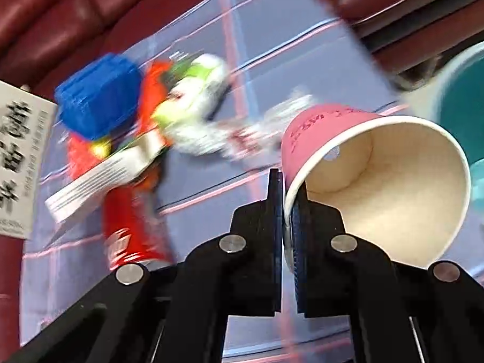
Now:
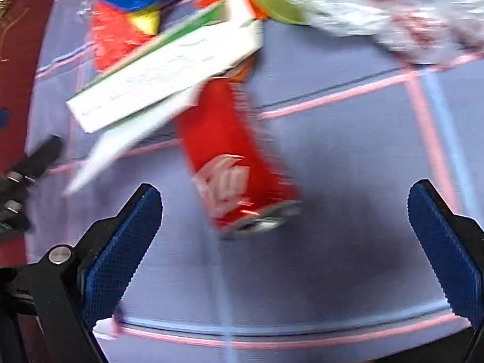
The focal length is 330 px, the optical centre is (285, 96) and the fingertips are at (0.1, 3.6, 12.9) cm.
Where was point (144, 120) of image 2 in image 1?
[87, 212]
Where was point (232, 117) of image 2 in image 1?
[130, 211]
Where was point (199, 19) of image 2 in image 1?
[127, 146]
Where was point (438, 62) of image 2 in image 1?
[266, 165]
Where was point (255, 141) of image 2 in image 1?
[143, 226]
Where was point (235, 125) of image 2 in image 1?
[130, 216]
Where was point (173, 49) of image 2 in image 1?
[103, 167]
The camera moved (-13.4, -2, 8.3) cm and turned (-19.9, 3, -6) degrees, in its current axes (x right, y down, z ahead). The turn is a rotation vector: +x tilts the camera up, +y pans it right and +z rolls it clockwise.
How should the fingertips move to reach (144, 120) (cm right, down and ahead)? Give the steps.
Same point in image 1: (87, 212)
Lens distortion: too large to triangulate
Depth by eye ≈ 20.9 cm
Right of the camera ≈ -9.6 cm
Down from the camera ≈ 1.6 cm
From the fingertips = (right, down, depth) - fingertips = (-9.6, 1.6, 20.9) - (0.1, 3.6, 12.9) = (-9.7, -2.0, 8.0) cm
Between the fingers? no
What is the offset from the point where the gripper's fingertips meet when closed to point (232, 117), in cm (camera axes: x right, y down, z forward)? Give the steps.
Same point in image 1: (130, 211)
Lens distortion: too large to triangulate
Depth by eye ≈ 19.0 cm
Right of the camera = (x - centre x) * depth / focal length = (232 - 285) * 19.0 / 330 = -3.1 cm
Down from the camera = (y - centre y) * depth / focal length = (117 - 96) * 19.0 / 330 = 1.2 cm
From the fingertips = (right, down, depth) - fingertips = (-3.1, 1.2, 19.0) - (0.1, 3.6, 12.9) = (-3.2, -2.4, 6.1) cm
Between the fingers? no
